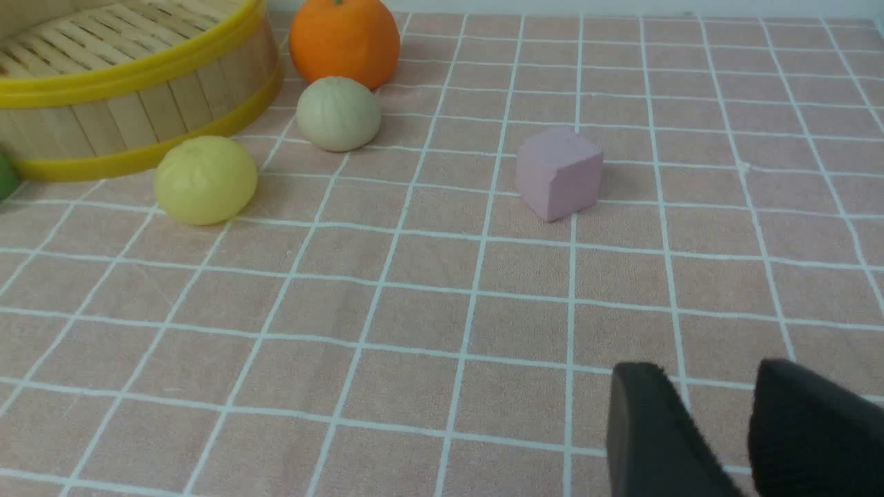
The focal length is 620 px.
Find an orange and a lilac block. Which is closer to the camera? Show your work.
Orange: pixel (344, 42), depth: about 42.3 cm
Lilac block: pixel (560, 172), depth: about 32.6 cm
Depths: 32.6 < 42.3
Closer to the camera: lilac block
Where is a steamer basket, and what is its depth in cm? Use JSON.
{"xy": [138, 104], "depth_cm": 37.5}
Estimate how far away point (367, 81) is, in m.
0.446
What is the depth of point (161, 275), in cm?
34.1
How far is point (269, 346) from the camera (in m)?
0.301
